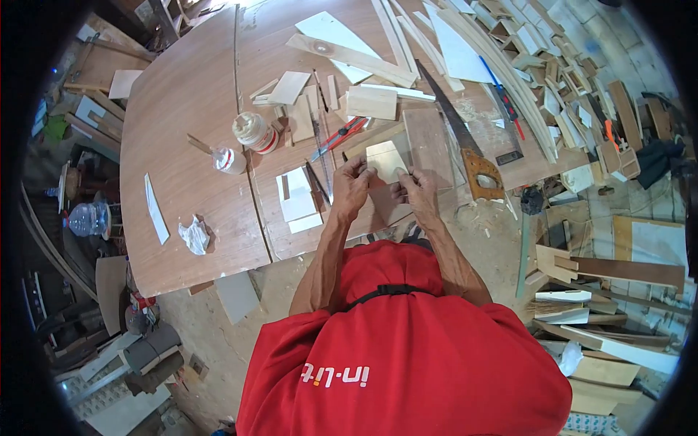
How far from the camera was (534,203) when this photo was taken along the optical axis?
1.243 m

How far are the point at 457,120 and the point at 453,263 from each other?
386mm

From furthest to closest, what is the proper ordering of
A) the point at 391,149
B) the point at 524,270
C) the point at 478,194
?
1. the point at 524,270
2. the point at 478,194
3. the point at 391,149

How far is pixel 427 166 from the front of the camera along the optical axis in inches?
20.08

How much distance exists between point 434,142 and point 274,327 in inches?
20.84

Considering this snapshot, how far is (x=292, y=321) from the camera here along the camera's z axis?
33.8cm

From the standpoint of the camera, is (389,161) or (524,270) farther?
(524,270)

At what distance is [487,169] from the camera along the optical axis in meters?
0.512

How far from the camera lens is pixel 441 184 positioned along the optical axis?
51.7 cm

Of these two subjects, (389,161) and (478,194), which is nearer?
(389,161)

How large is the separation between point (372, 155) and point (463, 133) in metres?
0.287

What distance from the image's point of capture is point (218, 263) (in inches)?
22.36

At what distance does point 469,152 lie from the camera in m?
0.509

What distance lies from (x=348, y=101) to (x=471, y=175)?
0.368 m

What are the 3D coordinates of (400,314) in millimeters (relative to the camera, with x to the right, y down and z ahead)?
(54, 121, 285)

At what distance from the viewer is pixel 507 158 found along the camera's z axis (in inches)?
21.01

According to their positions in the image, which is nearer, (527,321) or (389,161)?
(389,161)

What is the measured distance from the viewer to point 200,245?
1.712 feet

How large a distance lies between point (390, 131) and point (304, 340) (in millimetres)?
493

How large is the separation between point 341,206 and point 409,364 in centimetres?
27.4

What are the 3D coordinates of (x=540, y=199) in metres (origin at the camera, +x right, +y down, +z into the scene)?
(1.327, -0.194, 1.252)

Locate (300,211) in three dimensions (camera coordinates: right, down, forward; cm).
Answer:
(-14.4, -3.4, 52.0)

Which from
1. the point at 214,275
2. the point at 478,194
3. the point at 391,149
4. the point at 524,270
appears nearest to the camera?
the point at 391,149
